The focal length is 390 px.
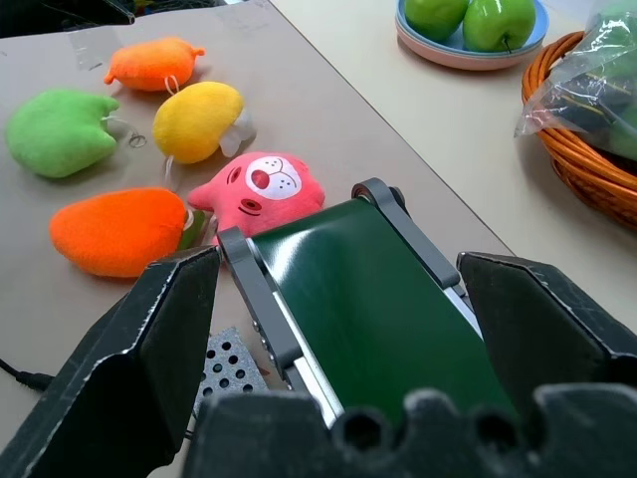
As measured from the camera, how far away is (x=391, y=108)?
1.427 feet

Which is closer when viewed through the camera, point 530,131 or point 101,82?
point 530,131

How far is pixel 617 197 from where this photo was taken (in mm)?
280

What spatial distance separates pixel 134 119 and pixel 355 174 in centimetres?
23.3

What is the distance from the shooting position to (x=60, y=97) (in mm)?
349

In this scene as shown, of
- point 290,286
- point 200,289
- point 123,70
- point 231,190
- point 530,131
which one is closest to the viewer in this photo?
point 200,289

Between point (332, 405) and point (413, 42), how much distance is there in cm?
45.1

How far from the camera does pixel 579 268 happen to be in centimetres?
30.1

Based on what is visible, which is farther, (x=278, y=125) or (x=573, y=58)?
(x=278, y=125)

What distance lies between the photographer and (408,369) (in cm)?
18.2

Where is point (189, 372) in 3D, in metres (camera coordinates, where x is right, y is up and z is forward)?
(-0.024, -0.026, 0.074)

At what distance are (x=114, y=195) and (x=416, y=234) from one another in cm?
21.1

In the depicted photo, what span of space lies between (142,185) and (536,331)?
1.109 ft

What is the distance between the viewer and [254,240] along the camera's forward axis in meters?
0.231

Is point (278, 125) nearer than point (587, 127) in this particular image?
No

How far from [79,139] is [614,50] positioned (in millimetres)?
429

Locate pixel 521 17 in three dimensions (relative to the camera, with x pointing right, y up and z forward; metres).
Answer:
(0.230, 0.244, 0.436)

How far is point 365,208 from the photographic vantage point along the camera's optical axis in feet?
0.822

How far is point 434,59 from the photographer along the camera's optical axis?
1.547 feet

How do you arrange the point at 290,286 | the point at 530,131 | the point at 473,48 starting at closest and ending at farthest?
the point at 290,286
the point at 530,131
the point at 473,48

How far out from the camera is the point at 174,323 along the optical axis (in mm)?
68

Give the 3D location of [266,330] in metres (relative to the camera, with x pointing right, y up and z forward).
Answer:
(-0.023, -0.045, 0.189)

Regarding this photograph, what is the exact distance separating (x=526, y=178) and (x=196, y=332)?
0.368 m
